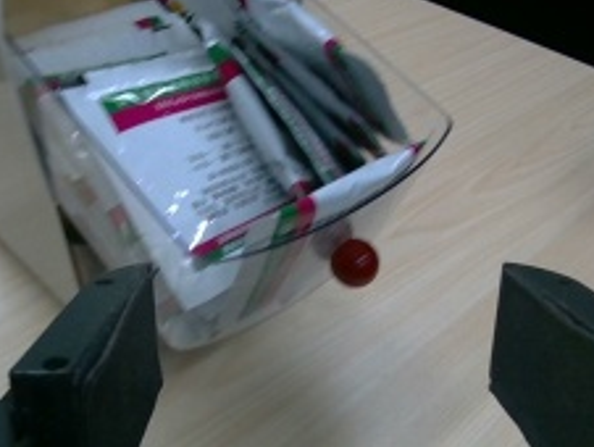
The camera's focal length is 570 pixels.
I'm curious how wide the red knob at column 353, row 256 is. Give it in mm. Leave out the unit. -> 17
Guess how far the red knob at column 353, row 256 is from the lens. Give it in mm. Leave out the unit. -> 210
